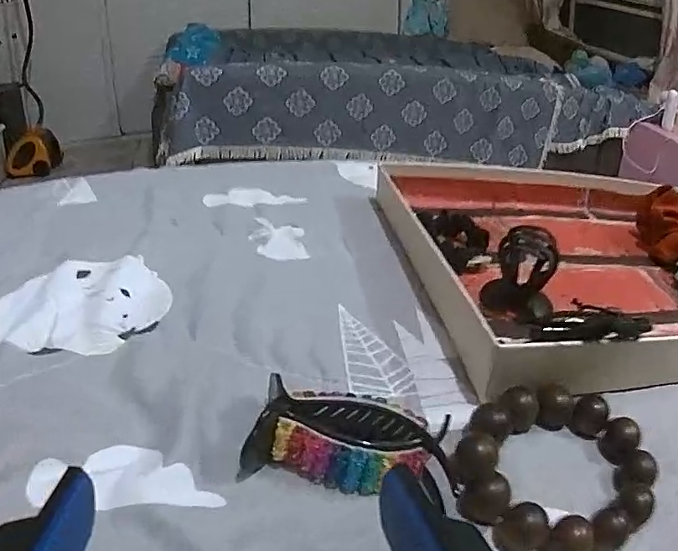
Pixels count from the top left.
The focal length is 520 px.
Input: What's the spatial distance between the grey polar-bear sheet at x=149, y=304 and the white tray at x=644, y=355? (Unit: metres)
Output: 0.27 metres
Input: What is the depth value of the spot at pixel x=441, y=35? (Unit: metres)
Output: 3.35 metres
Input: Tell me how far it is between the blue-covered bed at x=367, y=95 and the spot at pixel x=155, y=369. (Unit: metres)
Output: 1.40 metres
